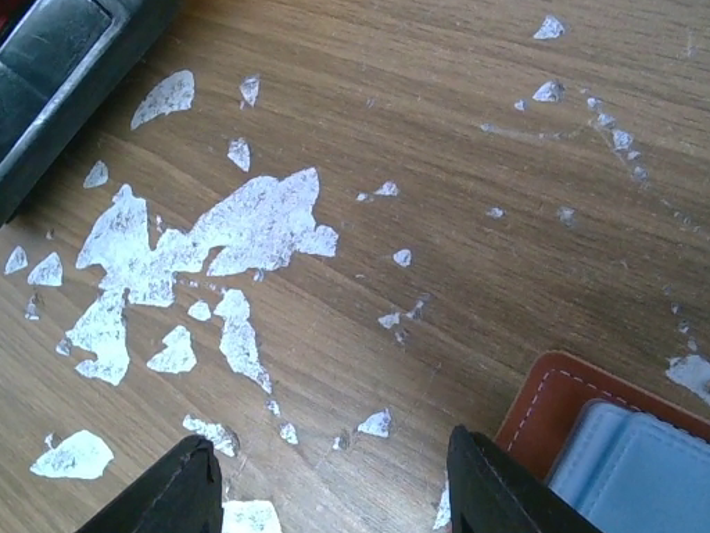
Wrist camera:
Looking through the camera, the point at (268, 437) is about 14.6 centimetres away.
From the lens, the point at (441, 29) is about 13.9 centimetres away.
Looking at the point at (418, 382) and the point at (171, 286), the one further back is the point at (171, 286).
